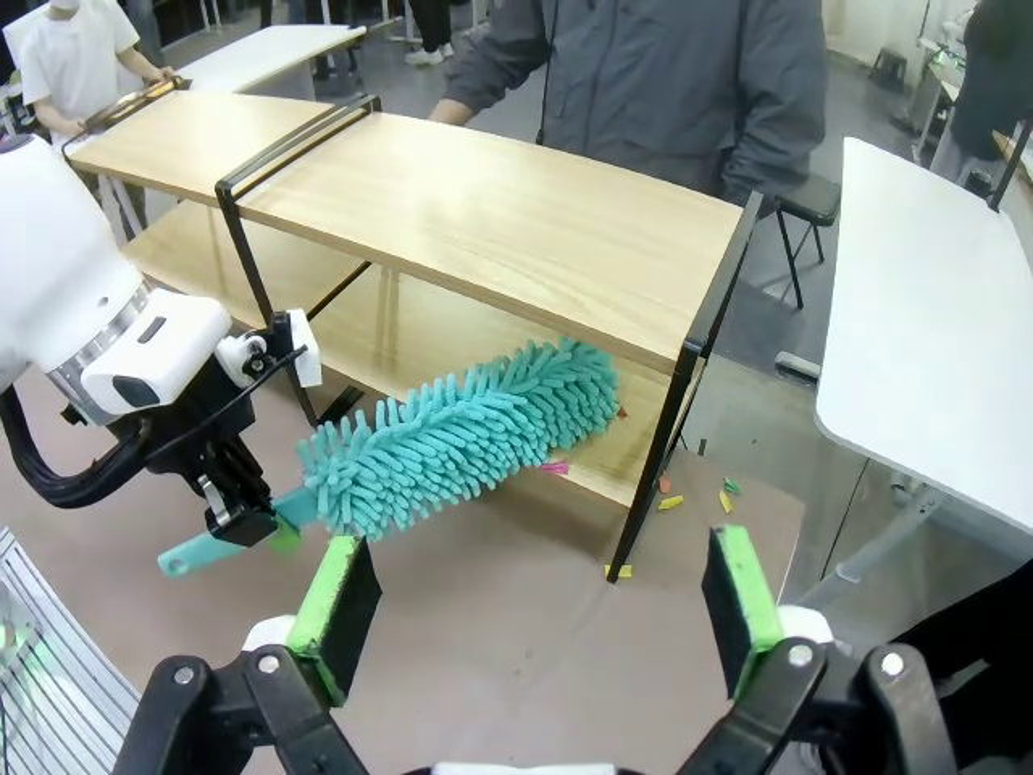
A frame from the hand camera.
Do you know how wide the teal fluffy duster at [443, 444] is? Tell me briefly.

Best guess: 97 mm.

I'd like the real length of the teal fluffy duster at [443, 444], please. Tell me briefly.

About 275 mm, I think.

